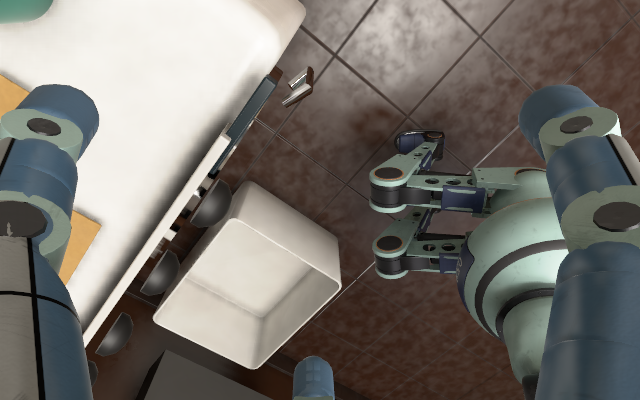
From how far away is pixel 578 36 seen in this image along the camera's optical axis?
109.6 cm

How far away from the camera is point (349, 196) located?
1.34m

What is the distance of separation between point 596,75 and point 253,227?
113.0 centimetres

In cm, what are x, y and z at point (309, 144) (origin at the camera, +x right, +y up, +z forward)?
(-3.5, 18.3, 124.7)

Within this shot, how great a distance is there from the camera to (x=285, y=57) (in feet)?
3.67

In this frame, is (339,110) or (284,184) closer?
(339,110)

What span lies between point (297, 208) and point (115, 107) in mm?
1036

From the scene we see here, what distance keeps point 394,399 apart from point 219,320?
3.342ft

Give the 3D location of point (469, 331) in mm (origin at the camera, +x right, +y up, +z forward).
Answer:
(656, -577, 1658)

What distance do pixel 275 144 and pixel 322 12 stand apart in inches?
16.50

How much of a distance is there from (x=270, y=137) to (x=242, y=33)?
0.93m

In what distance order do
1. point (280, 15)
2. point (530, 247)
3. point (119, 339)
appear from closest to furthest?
point (280, 15) < point (119, 339) < point (530, 247)

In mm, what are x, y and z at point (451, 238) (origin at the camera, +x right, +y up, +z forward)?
(364, -107, 1047)

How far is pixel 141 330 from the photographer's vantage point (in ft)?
4.51

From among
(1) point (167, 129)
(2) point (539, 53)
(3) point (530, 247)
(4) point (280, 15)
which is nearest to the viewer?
(1) point (167, 129)

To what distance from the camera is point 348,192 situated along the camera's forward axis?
4.368 feet

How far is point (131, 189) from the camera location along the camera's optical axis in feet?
1.23

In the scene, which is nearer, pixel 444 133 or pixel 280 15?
pixel 280 15

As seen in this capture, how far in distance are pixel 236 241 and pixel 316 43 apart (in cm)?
75.2

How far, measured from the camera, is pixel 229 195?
37.0 centimetres

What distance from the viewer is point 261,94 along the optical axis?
0.30m

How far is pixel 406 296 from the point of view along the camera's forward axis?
156.0 cm

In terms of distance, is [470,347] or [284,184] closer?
[284,184]
